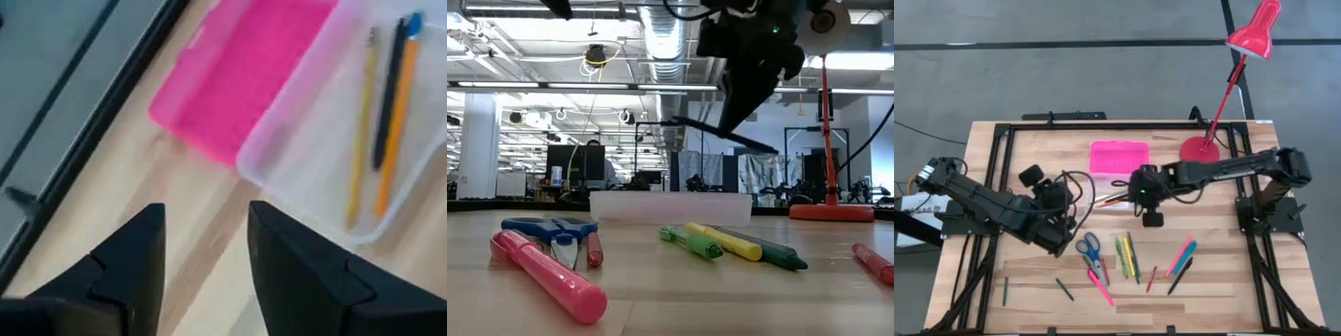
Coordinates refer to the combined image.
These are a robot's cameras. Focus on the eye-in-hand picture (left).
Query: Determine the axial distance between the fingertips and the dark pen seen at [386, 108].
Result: 244 mm
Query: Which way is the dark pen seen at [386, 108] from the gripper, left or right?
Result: Right
